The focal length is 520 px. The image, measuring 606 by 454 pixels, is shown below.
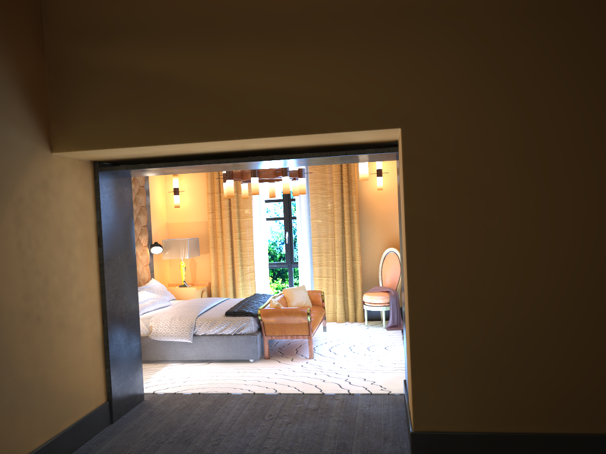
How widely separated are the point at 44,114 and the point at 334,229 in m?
5.08

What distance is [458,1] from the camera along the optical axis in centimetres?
333

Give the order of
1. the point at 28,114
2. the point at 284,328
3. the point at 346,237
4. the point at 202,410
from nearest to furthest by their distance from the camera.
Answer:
the point at 28,114 → the point at 202,410 → the point at 284,328 → the point at 346,237

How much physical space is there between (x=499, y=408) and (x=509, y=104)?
195 cm

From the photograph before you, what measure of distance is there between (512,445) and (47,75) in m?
4.07

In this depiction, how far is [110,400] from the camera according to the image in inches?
173

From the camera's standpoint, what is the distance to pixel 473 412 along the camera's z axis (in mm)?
3421

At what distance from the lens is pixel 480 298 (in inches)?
133

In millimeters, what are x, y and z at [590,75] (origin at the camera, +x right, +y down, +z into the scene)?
(1775, -1000, 3234)

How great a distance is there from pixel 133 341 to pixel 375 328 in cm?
386

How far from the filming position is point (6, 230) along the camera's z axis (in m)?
3.30

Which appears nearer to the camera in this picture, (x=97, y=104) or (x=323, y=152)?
(x=97, y=104)

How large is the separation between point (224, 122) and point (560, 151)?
2.18 meters

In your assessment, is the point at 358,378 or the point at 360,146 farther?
the point at 358,378

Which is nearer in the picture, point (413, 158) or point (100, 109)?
point (413, 158)

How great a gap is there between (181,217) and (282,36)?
5596mm

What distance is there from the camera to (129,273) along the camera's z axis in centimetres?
479

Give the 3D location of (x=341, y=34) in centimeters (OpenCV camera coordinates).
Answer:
(25, -134, 345)

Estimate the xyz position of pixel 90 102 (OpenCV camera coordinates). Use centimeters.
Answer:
(-151, -96, 373)

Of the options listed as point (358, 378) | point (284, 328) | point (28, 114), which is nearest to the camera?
point (28, 114)

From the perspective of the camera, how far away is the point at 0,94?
10.8 feet

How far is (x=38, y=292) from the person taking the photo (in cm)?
358

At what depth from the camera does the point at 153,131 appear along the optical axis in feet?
12.0
